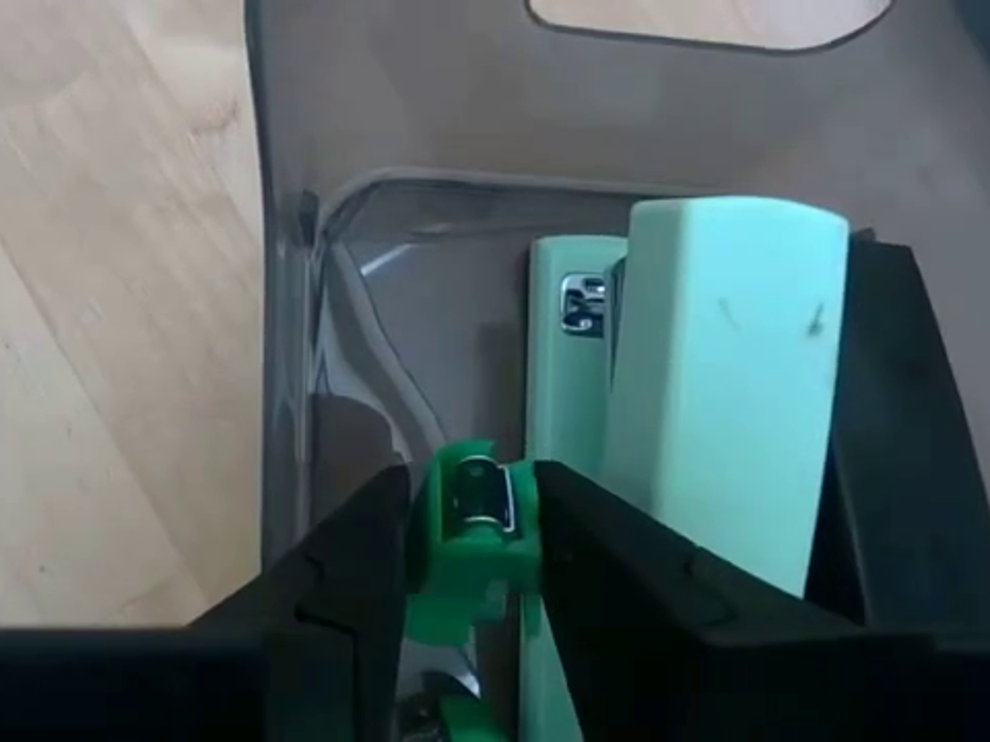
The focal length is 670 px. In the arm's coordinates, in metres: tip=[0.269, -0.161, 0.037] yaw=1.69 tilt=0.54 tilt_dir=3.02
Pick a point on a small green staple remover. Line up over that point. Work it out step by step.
Small green staple remover: pixel (469, 530)
Going straight down, the gripper lands at: (469, 489)
Offset right in the image: about -0.005 m
Offset up in the image: about -0.005 m
Image right, in the arm's axes = (cos(yaw), sin(yaw)) = (cos(1.69), sin(1.69)) = (-0.119, 0.993)
Image up, in the arm's axes = (-sin(yaw), cos(yaw)) = (-0.993, -0.119)
Move = offset right * image right + offset up * image up = -0.005 * (-0.119, 0.993) + (-0.005) * (-0.993, -0.119) = (0.006, -0.004) m
New position = tip + move = (0.269, -0.161) + (0.006, -0.004) = (0.275, -0.165) m
Distance to move = sqrt(0.006^2 + (-0.004)^2) = 0.007 m
Lined up before moving (within 0.02 m)? 0.007 < 0.02, so yes
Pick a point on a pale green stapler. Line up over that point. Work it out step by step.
Pale green stapler: pixel (712, 392)
Going straight down, the gripper lands at: (469, 489)
Offset right in the image: about 0.033 m
Offset up in the image: about 0.013 m
Image right, in the arm's axes = (cos(yaw), sin(yaw)) = (cos(1.69), sin(1.69)) = (-0.119, 0.993)
Image up, in the arm's axes = (-sin(yaw), cos(yaw)) = (-0.993, -0.119)
Move = offset right * image right + offset up * image up = 0.033 * (-0.119, 0.993) + 0.013 * (-0.993, -0.119) = (-0.017, 0.031) m
New position = tip + move = (0.269, -0.161) + (-0.017, 0.031) = (0.252, -0.130) m
Distance to move = sqrt((-0.017)^2 + 0.031^2) = 0.035 m
Lined up before moving (within 0.02 m)? 0.035 >= 0.02, so no
